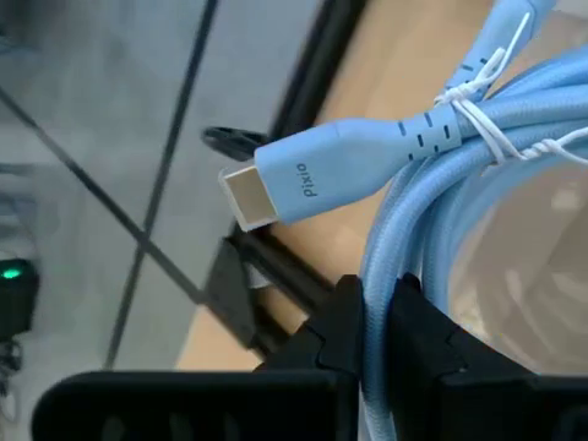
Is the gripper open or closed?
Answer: The gripper is closed on the blue cable.
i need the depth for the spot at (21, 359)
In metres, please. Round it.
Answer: 2.9
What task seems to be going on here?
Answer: Picking up or moving a coiled cable
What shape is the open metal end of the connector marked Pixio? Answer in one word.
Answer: Oval
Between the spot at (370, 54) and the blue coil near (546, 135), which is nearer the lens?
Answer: blue coil near (546, 135)
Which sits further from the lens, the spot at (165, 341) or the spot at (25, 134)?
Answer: spot at (25, 134)
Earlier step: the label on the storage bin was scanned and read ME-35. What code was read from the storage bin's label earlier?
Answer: ME-35
